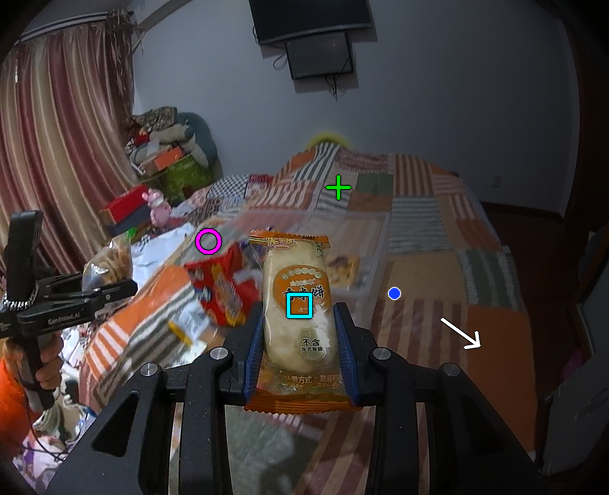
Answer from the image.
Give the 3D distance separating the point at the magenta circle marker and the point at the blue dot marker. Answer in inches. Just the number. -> 14.5
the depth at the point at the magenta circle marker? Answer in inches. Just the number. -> 18.3
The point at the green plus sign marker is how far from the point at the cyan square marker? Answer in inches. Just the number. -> 22.6
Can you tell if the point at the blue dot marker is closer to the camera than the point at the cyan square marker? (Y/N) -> N.
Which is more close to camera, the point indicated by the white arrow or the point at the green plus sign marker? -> point indicated by the white arrow
